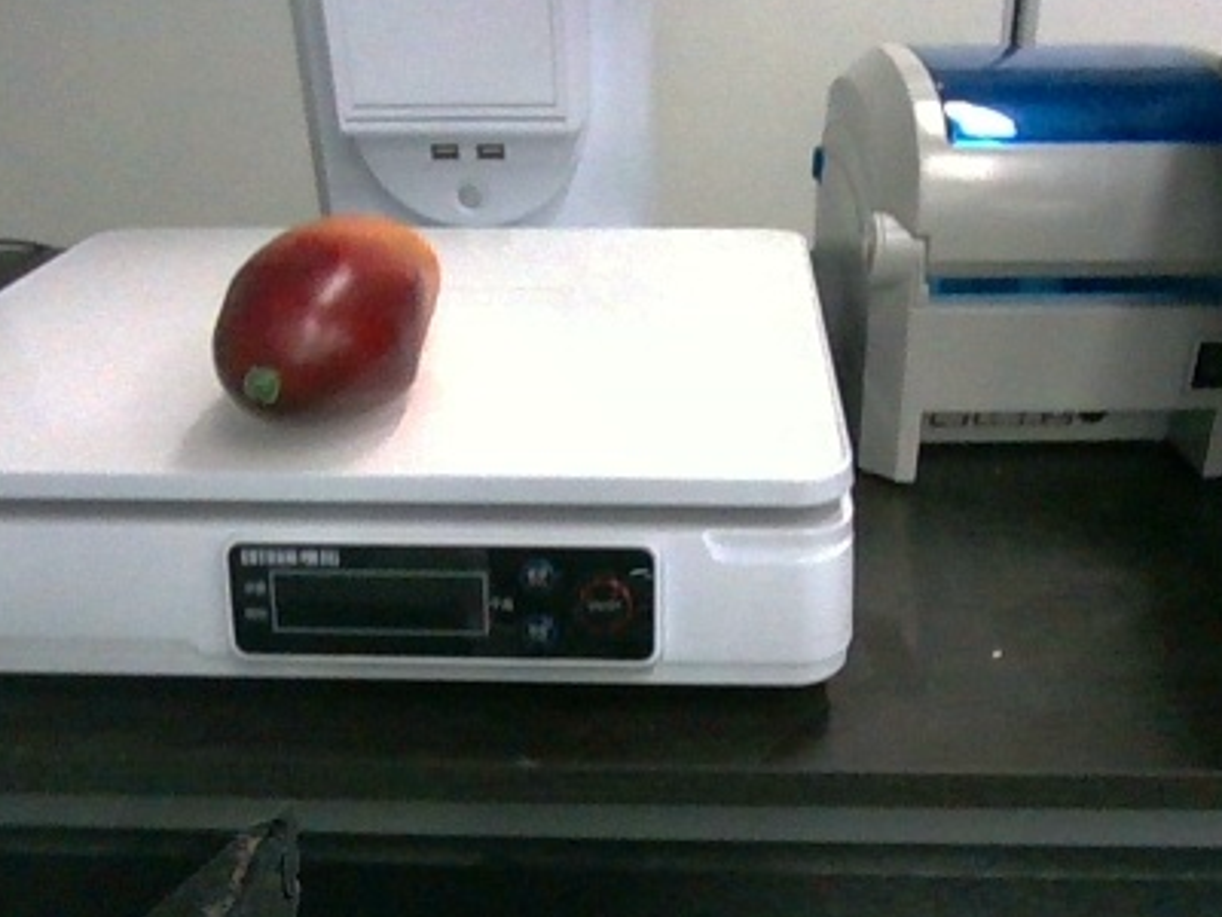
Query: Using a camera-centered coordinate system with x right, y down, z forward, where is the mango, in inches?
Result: (-4.1, -3.1, 14.4)
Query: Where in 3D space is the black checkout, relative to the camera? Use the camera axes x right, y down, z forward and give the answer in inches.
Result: (5.1, 1.7, 16.6)
